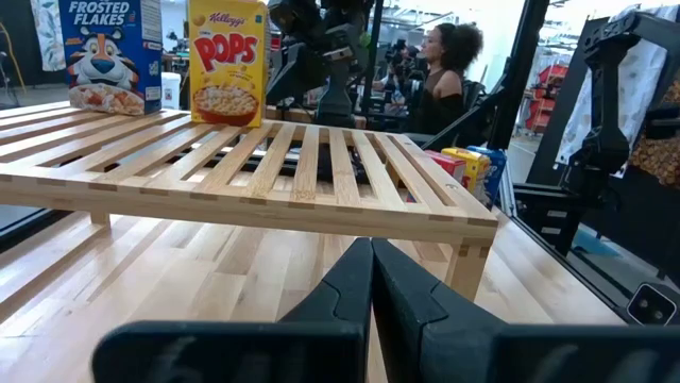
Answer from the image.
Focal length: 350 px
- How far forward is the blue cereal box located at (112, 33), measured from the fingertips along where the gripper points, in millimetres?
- Roughly 260 millimetres.
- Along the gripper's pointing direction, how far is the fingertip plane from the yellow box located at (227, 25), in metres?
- The yellow box located at (227, 25) is 0.264 metres ahead.
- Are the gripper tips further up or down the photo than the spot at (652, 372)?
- In the photo, the gripper tips appear further up.
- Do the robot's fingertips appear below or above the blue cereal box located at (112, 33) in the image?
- In the image, the robot's fingertips are below the blue cereal box located at (112, 33).
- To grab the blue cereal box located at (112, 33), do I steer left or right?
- Looks like left.
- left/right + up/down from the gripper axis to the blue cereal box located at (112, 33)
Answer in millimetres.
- To line the gripper up with the blue cereal box located at (112, 33) in its own frame, it should move 231 millimetres to the left and 89 millimetres up.
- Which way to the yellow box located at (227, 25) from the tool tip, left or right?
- My answer: left.
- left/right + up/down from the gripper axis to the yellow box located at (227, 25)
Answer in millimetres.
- Aligning the claw with the yellow box located at (227, 25) in the gripper frame takes 120 millimetres to the left and 96 millimetres up.
